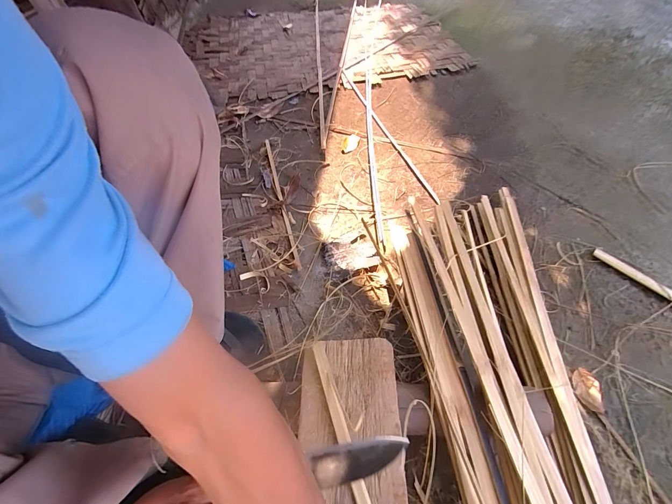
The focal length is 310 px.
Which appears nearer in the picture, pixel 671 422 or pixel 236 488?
pixel 236 488

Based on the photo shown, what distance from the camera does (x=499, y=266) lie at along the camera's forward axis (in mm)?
596

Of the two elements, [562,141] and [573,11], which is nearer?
[562,141]

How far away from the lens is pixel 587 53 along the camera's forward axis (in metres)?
1.20

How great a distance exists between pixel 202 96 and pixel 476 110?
1.01 metres

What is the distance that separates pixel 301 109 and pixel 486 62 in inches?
28.06

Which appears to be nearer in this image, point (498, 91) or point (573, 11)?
point (498, 91)

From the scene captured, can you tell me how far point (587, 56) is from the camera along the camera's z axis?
1.19 metres

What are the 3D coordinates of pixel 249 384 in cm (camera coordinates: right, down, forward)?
(-6.1, 9.5, 21.9)

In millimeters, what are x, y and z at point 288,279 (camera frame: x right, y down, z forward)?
(-98, 56, 633)

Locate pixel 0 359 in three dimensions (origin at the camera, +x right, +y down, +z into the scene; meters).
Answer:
(-0.324, 0.104, 0.298)

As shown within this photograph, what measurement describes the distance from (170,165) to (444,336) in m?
0.43

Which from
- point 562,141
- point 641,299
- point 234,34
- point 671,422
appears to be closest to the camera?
point 671,422

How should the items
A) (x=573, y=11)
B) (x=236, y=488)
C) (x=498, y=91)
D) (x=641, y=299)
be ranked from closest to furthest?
1. (x=236, y=488)
2. (x=641, y=299)
3. (x=498, y=91)
4. (x=573, y=11)

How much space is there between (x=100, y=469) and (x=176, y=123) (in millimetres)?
303

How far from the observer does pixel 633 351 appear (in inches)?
20.86

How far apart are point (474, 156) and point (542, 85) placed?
1.658ft

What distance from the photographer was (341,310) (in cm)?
58.7

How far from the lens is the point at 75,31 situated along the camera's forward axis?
163 millimetres

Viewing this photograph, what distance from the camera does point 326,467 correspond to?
323 mm

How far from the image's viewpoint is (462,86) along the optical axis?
107.2 cm

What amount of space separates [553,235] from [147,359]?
788 mm

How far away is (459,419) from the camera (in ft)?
1.37
